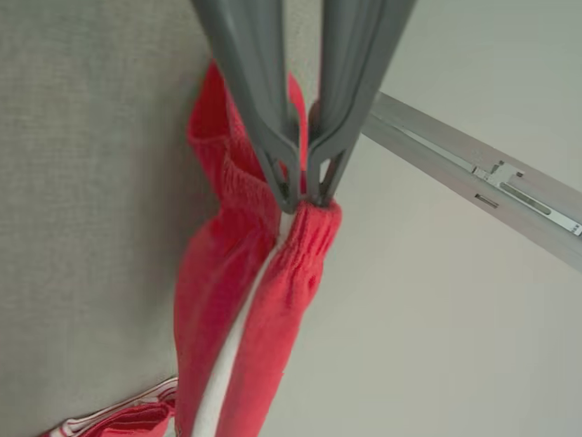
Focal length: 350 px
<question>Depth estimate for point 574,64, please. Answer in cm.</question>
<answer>38.6 cm</answer>
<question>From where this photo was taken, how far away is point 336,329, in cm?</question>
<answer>65.4 cm</answer>
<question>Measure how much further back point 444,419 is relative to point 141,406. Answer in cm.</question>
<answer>11.8 cm</answer>
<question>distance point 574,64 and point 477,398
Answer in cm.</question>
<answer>47.8 cm</answer>
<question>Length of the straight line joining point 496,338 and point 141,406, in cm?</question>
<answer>47.6 cm</answer>
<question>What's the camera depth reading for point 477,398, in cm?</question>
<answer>48.9 cm</answer>
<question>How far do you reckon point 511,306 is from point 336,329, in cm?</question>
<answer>31.3 cm</answer>
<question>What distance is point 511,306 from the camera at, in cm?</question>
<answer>45.0 cm</answer>
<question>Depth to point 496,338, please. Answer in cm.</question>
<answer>46.6 cm</answer>
